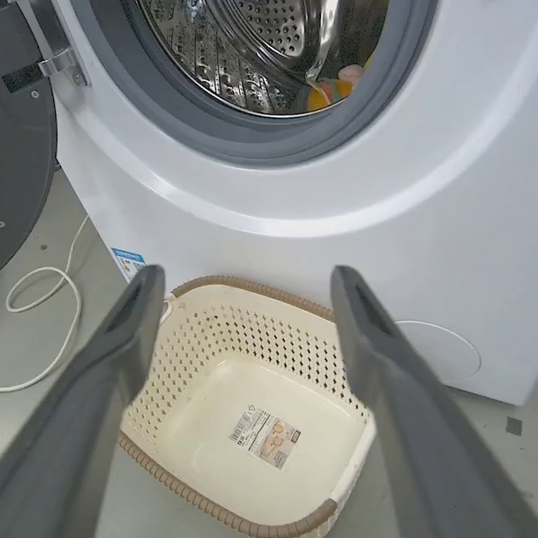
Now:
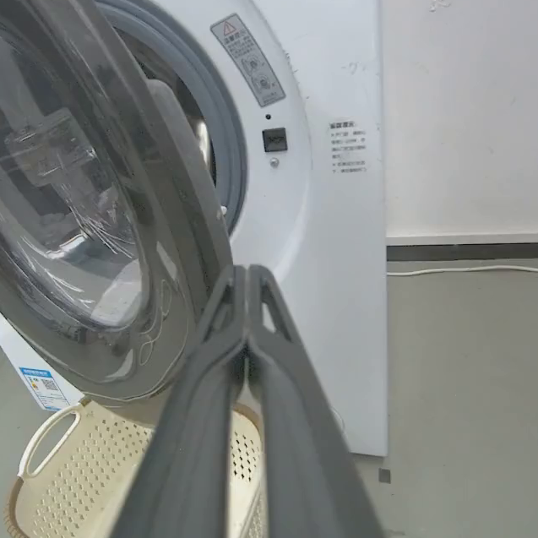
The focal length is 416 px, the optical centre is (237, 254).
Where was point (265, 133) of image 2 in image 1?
out of view
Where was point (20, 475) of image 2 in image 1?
hidden
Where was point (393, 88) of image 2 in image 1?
out of view
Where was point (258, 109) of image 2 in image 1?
out of view
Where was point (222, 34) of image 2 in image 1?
out of view
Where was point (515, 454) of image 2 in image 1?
out of view
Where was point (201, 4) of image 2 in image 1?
out of view
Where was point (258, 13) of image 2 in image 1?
out of view
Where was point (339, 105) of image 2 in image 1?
out of view
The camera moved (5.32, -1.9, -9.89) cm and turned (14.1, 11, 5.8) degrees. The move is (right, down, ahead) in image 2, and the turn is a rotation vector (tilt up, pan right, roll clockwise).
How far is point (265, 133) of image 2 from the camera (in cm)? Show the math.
In image 1: out of view, so can't triangulate
Depth by eye: about 39.2 cm
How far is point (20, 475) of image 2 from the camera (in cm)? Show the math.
In image 1: hidden, so can't triangulate
Depth by eye: about 50.8 cm
